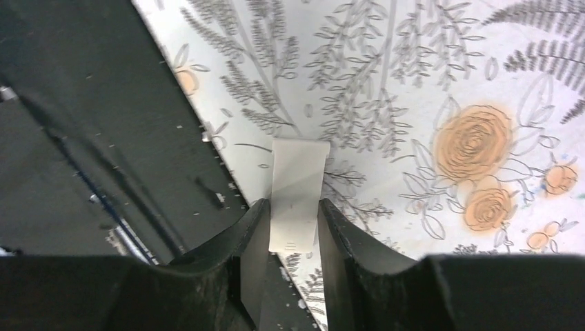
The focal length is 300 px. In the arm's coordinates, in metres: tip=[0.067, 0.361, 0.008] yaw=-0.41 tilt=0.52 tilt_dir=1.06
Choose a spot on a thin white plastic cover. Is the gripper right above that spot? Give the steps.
Thin white plastic cover: pixel (299, 154)
Spot straight below the gripper: (293, 205)
Gap right in the image ≈ 0.003 m
Gap up in the image ≈ 0.028 m
Image right, in the arm's axes = (cos(yaw), sin(yaw)) = (cos(-0.41), sin(-0.41)) = (0.917, -0.399)
Image up, in the arm's axes = (-sin(yaw), cos(yaw)) = (0.399, 0.917)
Move = gap right * image right + gap up * image up = 0.003 * (0.917, -0.399) + 0.028 * (0.399, 0.917) = (0.014, 0.024) m
Goal = tip + move = (0.067, 0.361) + (0.014, 0.024) = (0.081, 0.385) m
Length of the move = sqrt(0.014^2 + 0.024^2) = 0.028 m
Lined up (within 0.02 m)? 0.028 >= 0.02, so no
